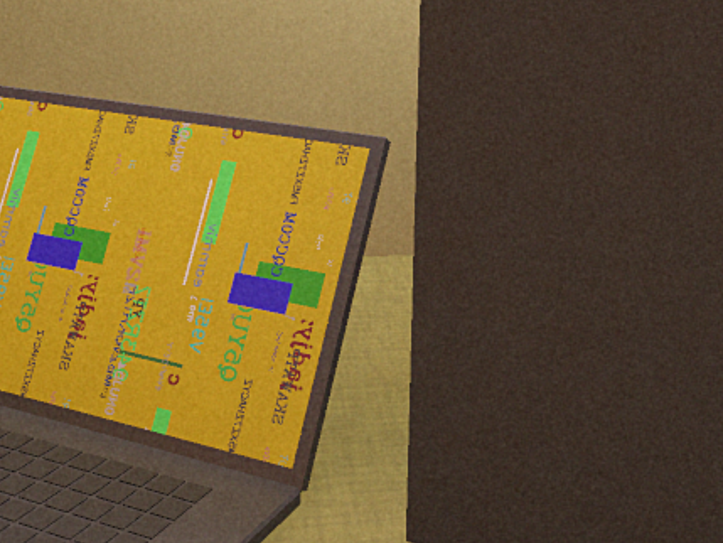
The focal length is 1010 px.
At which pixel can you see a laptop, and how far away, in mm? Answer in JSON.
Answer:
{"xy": [66, 387], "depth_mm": 682}

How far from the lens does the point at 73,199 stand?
709 mm

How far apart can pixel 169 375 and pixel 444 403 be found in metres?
0.205

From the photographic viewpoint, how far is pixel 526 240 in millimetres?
474

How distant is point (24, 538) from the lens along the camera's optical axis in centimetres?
55.7

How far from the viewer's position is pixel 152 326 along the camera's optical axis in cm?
66.4

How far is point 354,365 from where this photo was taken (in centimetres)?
78.6

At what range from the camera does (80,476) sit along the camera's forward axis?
614 millimetres

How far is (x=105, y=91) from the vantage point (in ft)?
3.655

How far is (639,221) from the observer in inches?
17.35

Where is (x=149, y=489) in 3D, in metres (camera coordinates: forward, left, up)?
(0.601, 0.122, -0.126)

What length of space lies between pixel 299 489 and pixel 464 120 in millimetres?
251

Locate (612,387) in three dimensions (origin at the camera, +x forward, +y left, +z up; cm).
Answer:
(47.2, -11.9, -5.5)
